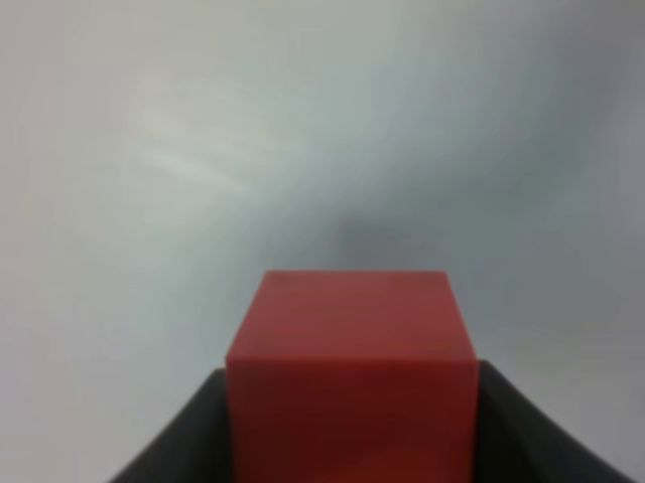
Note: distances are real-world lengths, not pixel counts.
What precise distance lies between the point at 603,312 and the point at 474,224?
0.047 metres

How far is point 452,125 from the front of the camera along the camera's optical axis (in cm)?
16.7

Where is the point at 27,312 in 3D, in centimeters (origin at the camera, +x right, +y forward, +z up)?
(-8.7, 18.2, -2.1)

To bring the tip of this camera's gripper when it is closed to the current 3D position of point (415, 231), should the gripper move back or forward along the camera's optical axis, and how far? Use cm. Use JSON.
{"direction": "forward", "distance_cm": 5.4}

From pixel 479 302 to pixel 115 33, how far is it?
12.5 cm

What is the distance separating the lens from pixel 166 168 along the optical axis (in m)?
0.171

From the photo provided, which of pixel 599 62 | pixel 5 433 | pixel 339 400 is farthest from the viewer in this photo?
pixel 5 433

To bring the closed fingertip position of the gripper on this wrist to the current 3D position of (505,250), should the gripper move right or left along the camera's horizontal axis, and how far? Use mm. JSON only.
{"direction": "right", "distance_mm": 49}

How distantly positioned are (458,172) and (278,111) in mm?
52

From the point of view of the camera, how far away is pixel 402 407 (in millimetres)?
96

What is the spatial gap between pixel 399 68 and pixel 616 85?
0.187 ft

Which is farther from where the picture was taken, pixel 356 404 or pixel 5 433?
pixel 5 433

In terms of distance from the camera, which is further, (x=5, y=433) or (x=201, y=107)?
(x=5, y=433)

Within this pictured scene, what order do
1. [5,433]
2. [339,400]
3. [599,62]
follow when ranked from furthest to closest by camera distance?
1. [5,433]
2. [599,62]
3. [339,400]

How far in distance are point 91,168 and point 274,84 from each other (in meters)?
0.056

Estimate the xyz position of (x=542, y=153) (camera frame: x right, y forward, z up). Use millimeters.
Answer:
(59, 168, 24)

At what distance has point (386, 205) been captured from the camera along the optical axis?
0.567 ft

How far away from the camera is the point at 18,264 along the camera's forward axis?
178 mm

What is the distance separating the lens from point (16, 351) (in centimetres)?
18.5

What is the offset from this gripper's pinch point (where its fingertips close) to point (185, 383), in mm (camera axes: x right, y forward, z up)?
(-45, 67, -13)

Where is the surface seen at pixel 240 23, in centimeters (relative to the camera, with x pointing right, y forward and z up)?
(-2.2, 16.1, 5.7)

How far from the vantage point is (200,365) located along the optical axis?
18.6cm

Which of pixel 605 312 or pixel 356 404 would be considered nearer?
pixel 356 404

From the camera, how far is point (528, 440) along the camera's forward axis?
0.324 feet

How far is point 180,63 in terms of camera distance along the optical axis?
0.164 m

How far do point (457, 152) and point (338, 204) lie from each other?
3.6 cm

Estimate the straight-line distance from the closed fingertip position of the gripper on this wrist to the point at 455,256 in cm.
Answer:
7.1
